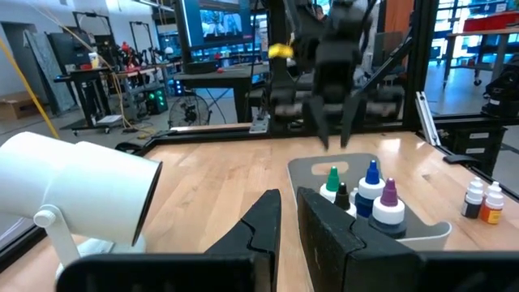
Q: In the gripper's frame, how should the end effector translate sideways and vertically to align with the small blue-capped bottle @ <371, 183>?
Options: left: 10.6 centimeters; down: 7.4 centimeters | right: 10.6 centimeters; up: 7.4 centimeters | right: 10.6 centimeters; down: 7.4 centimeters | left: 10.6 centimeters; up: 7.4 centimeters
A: right: 10.6 centimeters; down: 7.4 centimeters
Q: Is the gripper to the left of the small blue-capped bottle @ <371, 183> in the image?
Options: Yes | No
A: Yes
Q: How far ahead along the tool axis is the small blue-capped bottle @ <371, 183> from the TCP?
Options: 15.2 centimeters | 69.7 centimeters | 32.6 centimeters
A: 15.2 centimeters
